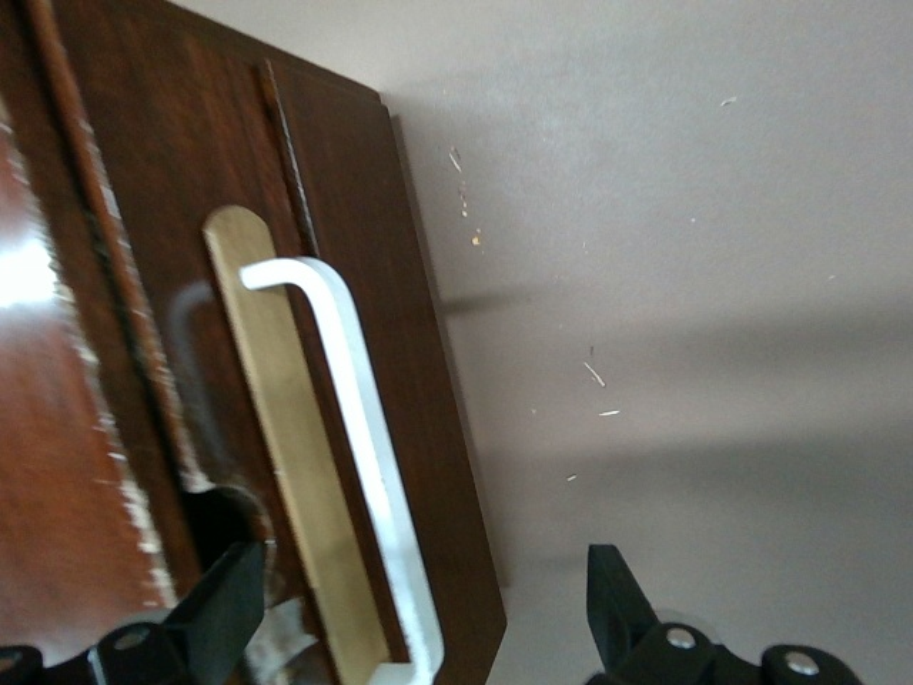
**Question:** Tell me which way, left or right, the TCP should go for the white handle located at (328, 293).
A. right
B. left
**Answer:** B

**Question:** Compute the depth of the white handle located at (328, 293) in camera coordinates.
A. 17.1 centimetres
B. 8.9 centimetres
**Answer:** A

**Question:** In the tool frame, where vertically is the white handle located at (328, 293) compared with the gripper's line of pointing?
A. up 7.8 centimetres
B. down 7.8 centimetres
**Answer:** A

